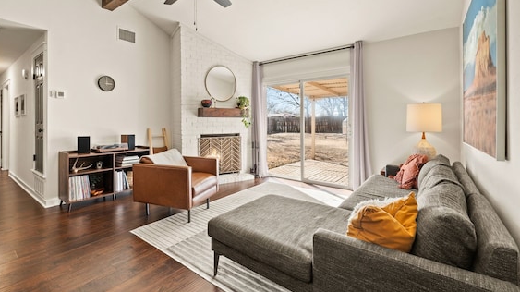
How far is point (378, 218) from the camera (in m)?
1.209
